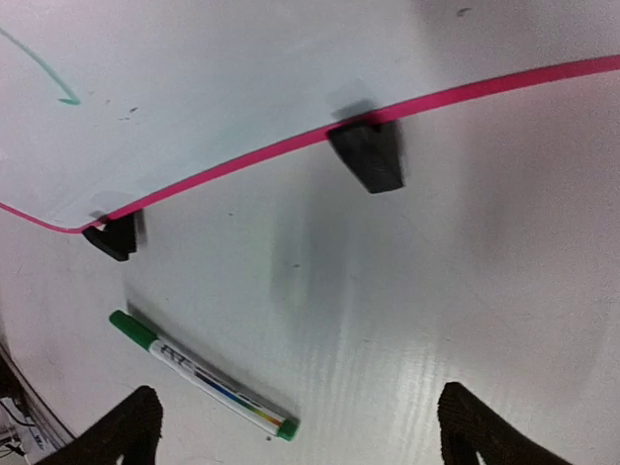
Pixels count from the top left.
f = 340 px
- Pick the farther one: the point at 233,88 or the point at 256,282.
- the point at 256,282
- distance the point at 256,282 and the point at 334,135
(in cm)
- 8.6 cm
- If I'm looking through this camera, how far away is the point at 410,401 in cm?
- 13.2 cm
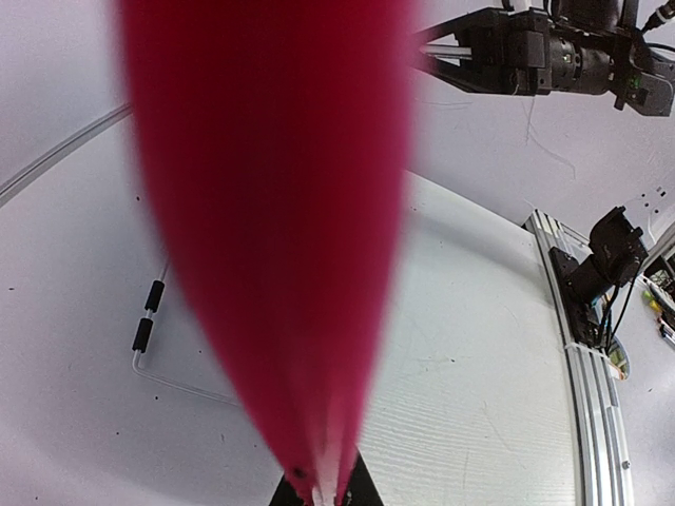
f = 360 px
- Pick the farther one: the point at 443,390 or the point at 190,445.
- the point at 443,390
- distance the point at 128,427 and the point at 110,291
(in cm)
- 11.3 cm
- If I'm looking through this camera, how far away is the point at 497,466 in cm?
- 25.9 cm
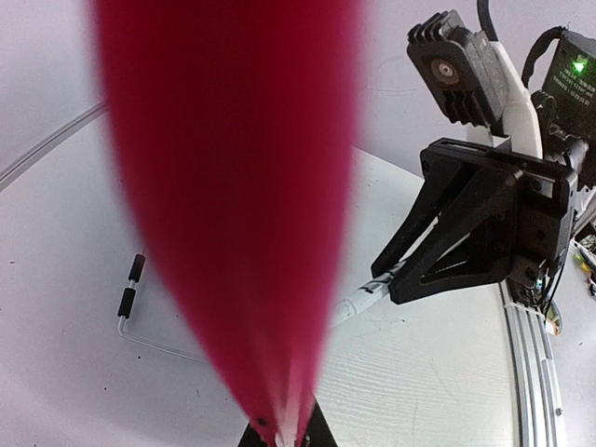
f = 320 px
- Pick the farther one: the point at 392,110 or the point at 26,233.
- the point at 392,110
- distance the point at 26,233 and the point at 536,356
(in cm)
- 65.2 cm
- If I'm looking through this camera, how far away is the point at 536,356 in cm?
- 32.7 cm
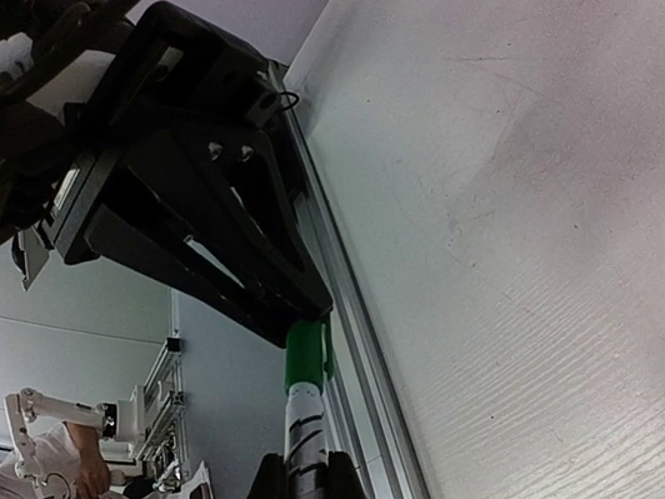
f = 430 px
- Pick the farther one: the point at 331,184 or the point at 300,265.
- the point at 331,184
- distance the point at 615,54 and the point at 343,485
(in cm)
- 27.3 cm
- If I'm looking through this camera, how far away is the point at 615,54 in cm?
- 20.7 cm
